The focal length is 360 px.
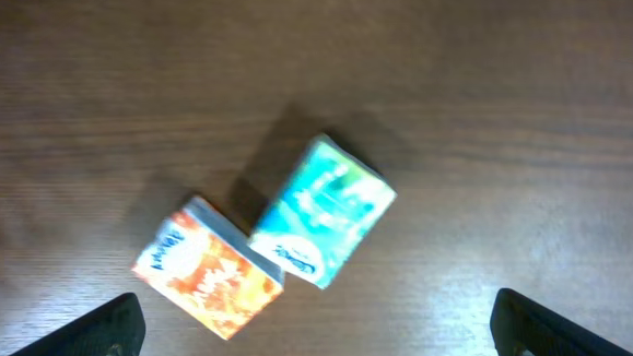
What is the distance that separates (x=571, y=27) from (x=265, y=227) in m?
0.208

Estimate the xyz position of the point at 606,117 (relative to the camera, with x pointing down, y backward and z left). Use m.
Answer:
(-0.037, -0.215, -0.178)

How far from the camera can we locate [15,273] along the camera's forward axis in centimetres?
22.5

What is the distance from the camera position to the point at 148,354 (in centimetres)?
24.4

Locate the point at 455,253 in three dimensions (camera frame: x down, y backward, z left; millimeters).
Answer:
(51, -235, -93)

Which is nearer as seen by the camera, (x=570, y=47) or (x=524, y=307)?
(x=524, y=307)

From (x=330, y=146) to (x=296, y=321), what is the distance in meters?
0.129

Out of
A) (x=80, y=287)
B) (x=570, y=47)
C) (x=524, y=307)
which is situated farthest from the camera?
(x=80, y=287)

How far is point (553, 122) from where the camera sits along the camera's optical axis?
215 millimetres

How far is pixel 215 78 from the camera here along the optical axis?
20.1 cm

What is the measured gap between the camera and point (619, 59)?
0.678ft

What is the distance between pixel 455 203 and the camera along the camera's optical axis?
0.225 m

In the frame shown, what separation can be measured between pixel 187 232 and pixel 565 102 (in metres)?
0.234

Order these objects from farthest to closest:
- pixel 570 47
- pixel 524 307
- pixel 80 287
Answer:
pixel 80 287 → pixel 570 47 → pixel 524 307

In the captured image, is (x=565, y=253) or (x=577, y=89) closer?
(x=577, y=89)

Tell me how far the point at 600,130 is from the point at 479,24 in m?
0.104

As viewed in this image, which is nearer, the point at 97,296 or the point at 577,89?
the point at 577,89

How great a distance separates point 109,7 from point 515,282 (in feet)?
0.990

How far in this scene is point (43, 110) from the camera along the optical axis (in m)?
0.201

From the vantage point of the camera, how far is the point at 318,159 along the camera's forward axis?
0.188 m

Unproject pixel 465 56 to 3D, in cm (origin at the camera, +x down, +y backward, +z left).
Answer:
(-7.0, -20.3, -8.5)

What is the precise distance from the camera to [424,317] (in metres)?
0.246

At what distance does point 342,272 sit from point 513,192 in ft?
0.399
